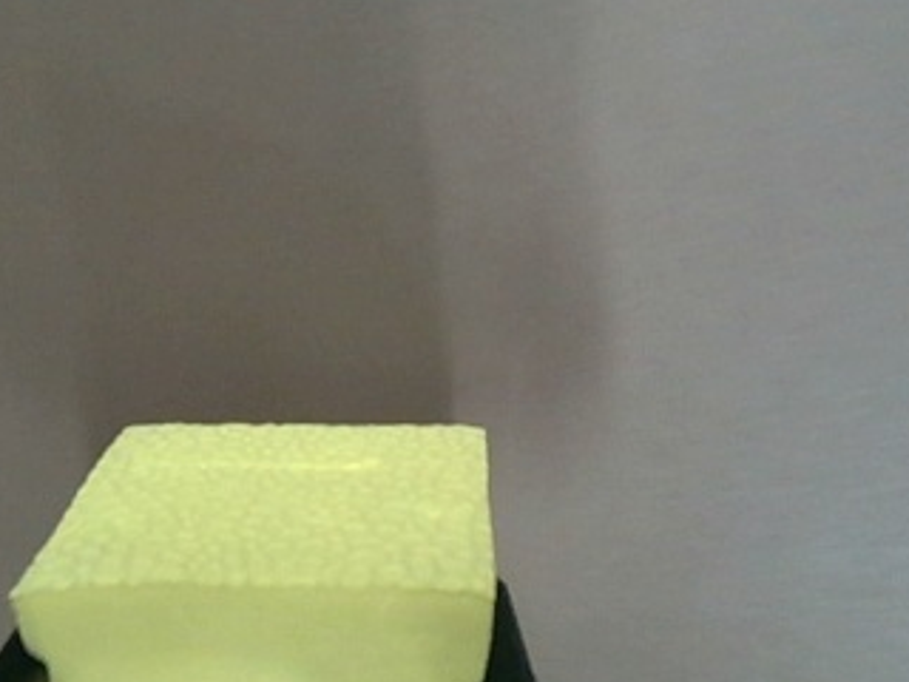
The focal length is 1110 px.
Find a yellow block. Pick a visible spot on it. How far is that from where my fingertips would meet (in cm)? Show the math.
Where the fingertips would meet: pixel (277, 670), depth ≈ 16.4 cm
Yellow block: pixel (259, 603), depth ≈ 12.4 cm
Ahead = object depth - fingertip depth = 12.4 - 16.4 = -4.0 cm
Right of the fingertips ≈ 0.1 cm
Down from the fingertips ≈ -2.3 cm
Total distance = sqrt(ahead^2 + right^2 + down^2) = sqrt((-4.0)^2 + 0.1^2 + (-2.3)^2) = 4.6 cm
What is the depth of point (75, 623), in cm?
12.7
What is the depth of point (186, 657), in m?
0.126
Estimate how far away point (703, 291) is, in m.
0.189
